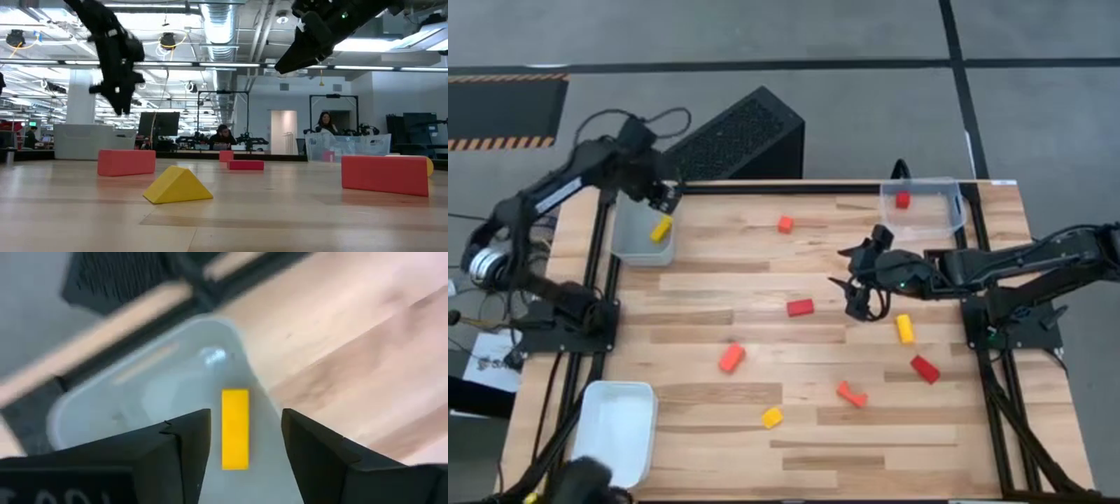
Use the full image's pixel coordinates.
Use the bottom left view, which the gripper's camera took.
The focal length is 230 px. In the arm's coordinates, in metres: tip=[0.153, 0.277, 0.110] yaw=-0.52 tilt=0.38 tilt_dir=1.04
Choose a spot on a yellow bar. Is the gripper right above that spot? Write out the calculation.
Yellow bar: pixel (235, 426)
Going straight down, the gripper lands at: (237, 403)
Offset right in the picture: about -0.002 m
Offset up in the picture: about -0.021 m
Picture right, in the arm's axes = (cos(yaw), sin(yaw)) = (cos(-0.52), sin(-0.52)) = (0.868, -0.497)
Picture up, in the arm's axes = (-sin(yaw), cos(yaw)) = (0.497, 0.868)
Move = offset right * picture right + offset up * picture up = -0.002 * (0.868, -0.497) + (-0.021) * (0.497, 0.868) = (-0.012, -0.017) m
Target = tip + move = (0.153, 0.277) + (-0.012, -0.017) = (0.141, 0.260) m
Distance to move = sqrt((-0.012)^2 + (-0.017)^2) = 0.021 m
Lined up (within 0.02 m)? 0.021 >= 0.02, so no
